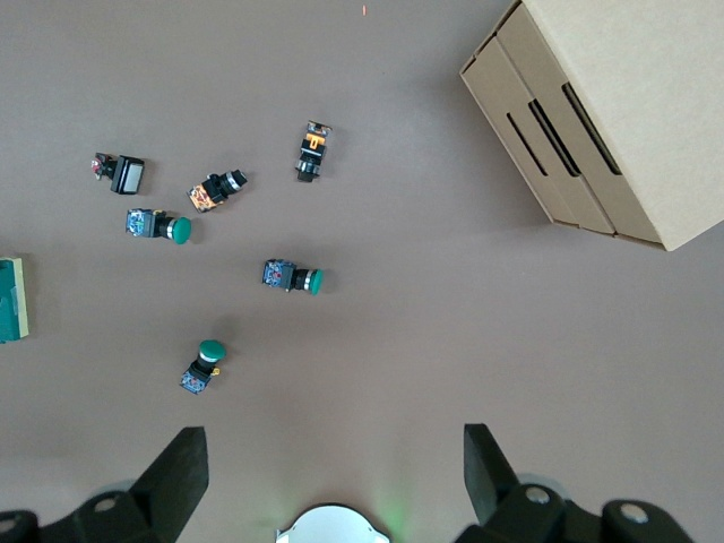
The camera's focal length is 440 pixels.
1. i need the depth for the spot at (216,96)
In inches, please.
23.0 in
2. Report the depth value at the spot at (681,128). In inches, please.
13.6 in
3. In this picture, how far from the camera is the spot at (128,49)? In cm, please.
57.5 cm
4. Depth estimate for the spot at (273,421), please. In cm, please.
68.5 cm
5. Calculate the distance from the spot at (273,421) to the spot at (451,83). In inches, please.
22.0 in
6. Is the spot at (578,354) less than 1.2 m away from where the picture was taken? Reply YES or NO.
YES
